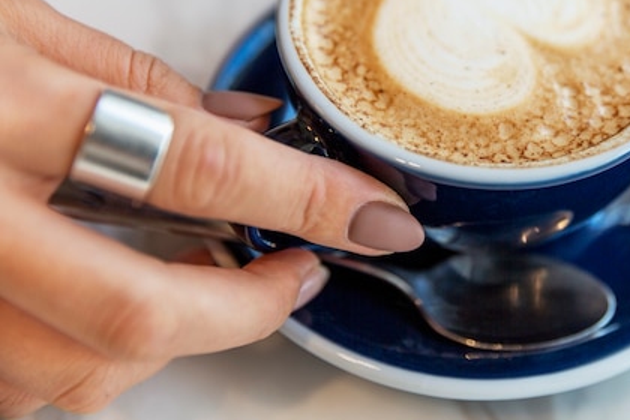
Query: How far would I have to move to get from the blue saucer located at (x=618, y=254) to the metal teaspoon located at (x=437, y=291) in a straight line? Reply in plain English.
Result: Looks like 45 mm.
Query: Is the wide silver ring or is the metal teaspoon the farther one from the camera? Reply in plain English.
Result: The metal teaspoon is farther.
